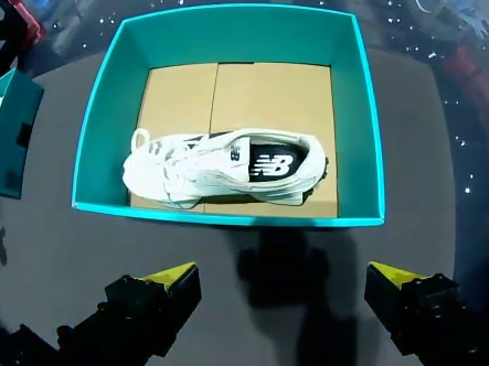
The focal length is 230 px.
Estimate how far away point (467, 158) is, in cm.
42.0
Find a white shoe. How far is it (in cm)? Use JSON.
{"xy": [224, 165], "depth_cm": 25.8}
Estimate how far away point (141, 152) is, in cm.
28.8
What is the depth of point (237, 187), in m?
0.259
